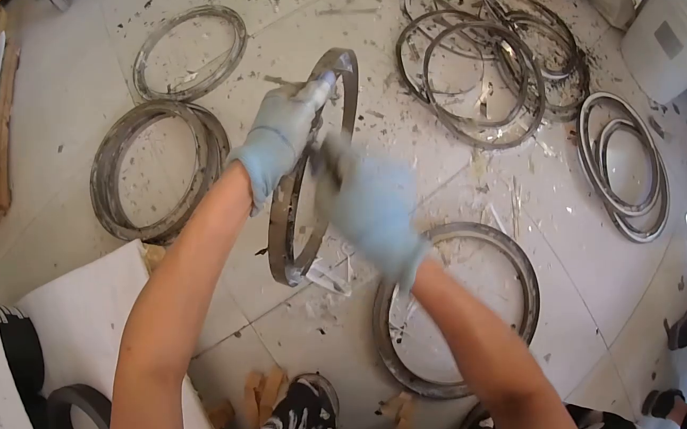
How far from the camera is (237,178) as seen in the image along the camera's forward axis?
0.261 metres

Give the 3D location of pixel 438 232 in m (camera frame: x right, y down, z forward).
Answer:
(0.190, 0.038, 0.634)

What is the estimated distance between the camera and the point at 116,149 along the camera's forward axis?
0.689m

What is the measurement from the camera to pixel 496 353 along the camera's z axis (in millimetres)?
258

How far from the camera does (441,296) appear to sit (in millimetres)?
273

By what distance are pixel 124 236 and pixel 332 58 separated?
0.620 meters

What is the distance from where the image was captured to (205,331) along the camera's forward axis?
610mm

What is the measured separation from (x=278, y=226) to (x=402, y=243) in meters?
0.124

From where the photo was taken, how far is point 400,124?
0.680 m

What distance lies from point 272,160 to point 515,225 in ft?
1.849

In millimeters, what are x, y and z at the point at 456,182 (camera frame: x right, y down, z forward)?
(236, -64, 654)

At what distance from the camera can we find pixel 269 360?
592mm

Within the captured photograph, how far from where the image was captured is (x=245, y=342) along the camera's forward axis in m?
0.604

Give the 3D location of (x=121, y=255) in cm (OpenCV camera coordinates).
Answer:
(-43.0, 8.9, 53.2)

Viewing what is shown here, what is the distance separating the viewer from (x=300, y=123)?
10.93 inches

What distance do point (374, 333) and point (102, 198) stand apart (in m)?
0.710

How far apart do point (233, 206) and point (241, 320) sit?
0.425 metres
